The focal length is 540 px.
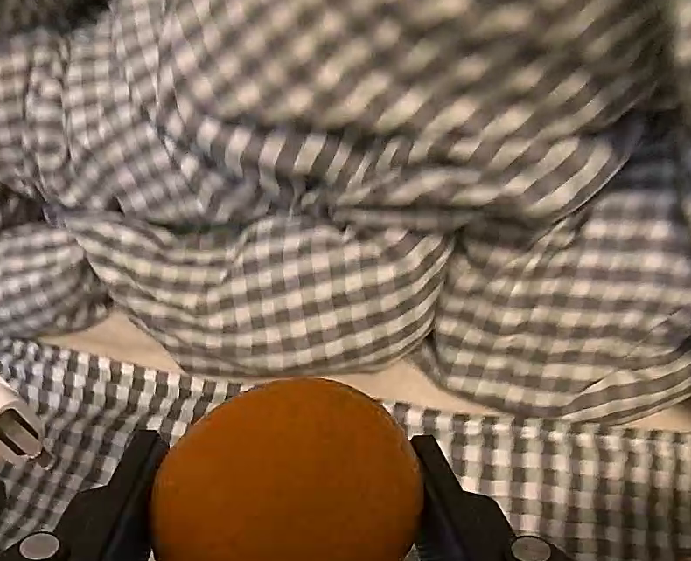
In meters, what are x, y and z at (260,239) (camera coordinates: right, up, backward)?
(-0.055, 0.027, -0.350)

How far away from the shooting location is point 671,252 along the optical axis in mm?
271

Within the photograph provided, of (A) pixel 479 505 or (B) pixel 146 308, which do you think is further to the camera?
(B) pixel 146 308

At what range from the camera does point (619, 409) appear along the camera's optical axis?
0.308 metres

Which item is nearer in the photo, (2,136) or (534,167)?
(534,167)

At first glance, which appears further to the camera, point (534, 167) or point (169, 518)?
point (534, 167)

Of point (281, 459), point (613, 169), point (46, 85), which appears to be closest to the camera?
point (281, 459)

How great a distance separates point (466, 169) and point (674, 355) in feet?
0.593

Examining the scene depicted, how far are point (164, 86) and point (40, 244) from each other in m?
0.171

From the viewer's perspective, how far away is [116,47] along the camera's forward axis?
0.307m

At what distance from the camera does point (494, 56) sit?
0.756ft

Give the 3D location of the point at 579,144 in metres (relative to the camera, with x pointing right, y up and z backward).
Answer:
(0.122, 0.071, -0.256)

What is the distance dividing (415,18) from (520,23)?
0.048 meters

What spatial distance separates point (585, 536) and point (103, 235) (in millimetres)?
373

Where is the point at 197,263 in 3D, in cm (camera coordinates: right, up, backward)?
(-10.3, 1.2, -36.7)

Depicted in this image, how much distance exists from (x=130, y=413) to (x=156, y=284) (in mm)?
93

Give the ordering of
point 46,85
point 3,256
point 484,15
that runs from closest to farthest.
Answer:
1. point 484,15
2. point 46,85
3. point 3,256

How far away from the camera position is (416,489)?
0.094 metres

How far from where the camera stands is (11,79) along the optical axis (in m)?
0.327

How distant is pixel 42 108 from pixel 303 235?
0.701 feet

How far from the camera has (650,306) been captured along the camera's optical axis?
281 millimetres

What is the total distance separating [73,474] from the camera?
30.6 cm

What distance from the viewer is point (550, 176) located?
0.256 m
